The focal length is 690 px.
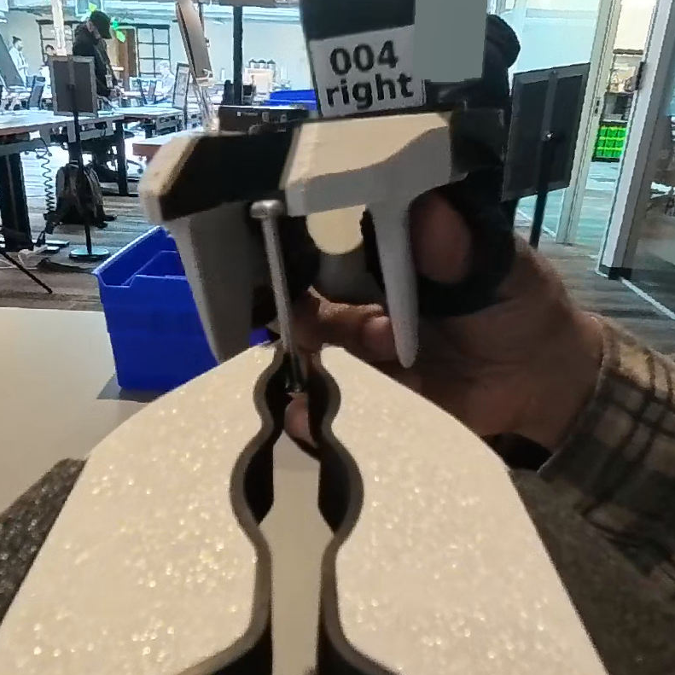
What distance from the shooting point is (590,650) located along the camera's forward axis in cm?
6.9

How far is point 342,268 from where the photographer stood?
20.9 cm

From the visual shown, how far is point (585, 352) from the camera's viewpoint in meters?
0.26

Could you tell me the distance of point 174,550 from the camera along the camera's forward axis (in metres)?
0.08

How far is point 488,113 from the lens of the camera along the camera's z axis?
18.8 cm
